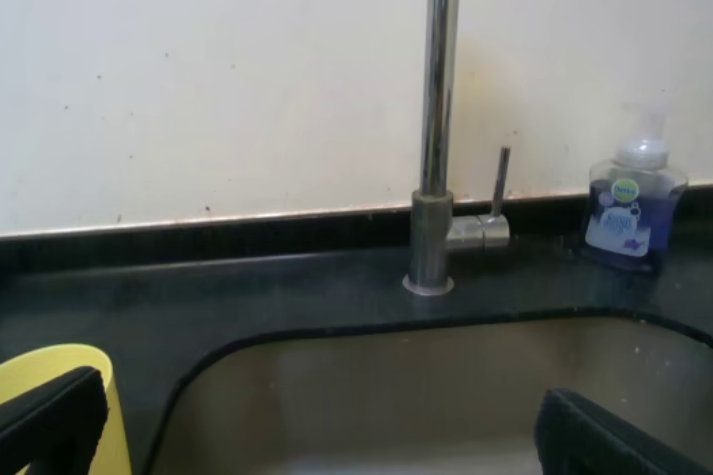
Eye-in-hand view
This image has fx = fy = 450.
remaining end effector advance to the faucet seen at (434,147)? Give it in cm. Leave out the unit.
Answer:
30.9
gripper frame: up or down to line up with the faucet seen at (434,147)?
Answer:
down
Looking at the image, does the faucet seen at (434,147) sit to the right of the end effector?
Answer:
Yes.
